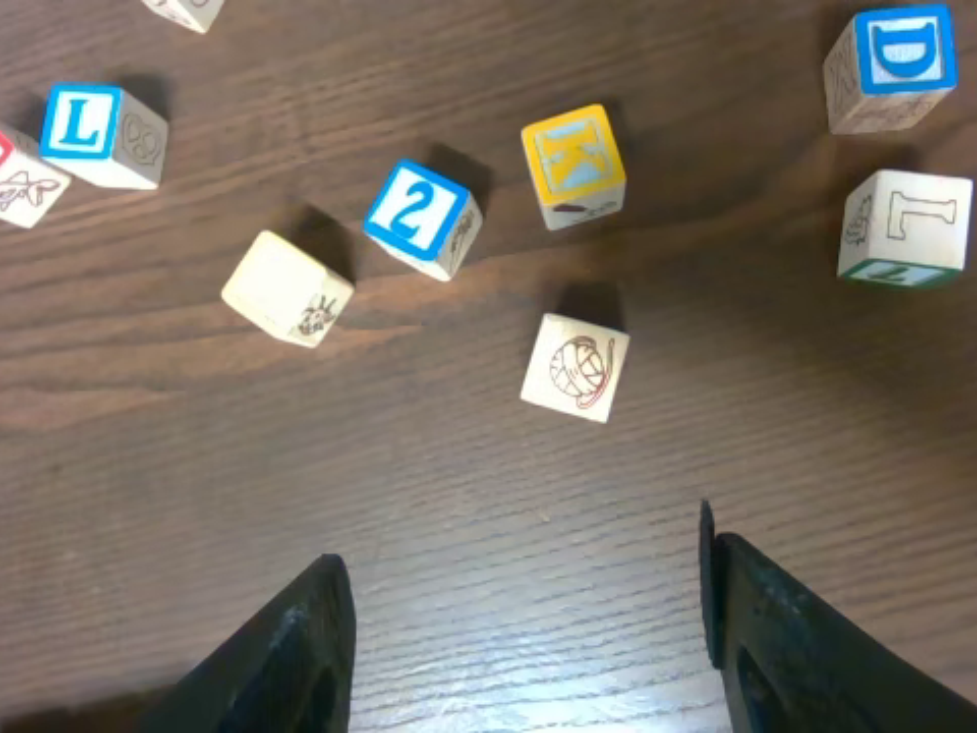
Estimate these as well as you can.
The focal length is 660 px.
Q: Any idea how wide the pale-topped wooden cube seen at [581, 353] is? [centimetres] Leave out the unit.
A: 3.0
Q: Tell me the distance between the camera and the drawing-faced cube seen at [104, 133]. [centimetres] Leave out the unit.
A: 24.8
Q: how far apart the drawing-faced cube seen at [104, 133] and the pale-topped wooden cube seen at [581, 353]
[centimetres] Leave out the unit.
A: 19.8
